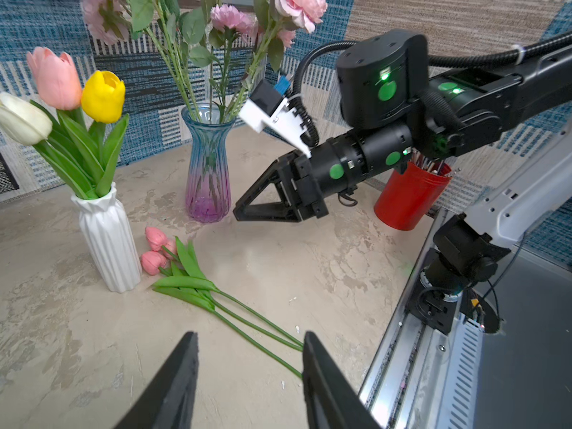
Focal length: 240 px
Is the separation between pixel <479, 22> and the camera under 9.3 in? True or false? false
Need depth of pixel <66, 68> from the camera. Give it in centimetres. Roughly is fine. It's 18 cm away.
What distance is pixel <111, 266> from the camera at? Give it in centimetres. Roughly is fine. Approximately 33 cm.
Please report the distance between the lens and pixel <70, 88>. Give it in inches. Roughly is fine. It's roughly 7 in from the lens.
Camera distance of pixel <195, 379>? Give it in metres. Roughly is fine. 0.08 m from the camera.
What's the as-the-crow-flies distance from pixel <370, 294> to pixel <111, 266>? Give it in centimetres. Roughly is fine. I get 46 cm.
